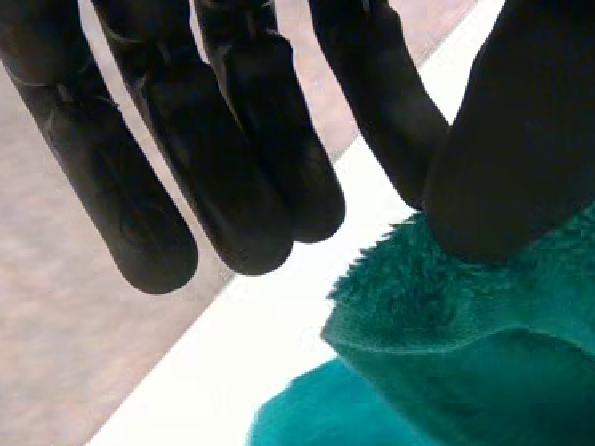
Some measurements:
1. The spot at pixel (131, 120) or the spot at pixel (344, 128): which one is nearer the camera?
spot at pixel (131, 120)
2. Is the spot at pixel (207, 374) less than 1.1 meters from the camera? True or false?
True.
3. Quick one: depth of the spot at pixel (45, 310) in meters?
0.605
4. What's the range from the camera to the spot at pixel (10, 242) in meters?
0.595
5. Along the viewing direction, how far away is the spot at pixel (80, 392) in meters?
0.615
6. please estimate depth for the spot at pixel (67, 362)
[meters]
0.611
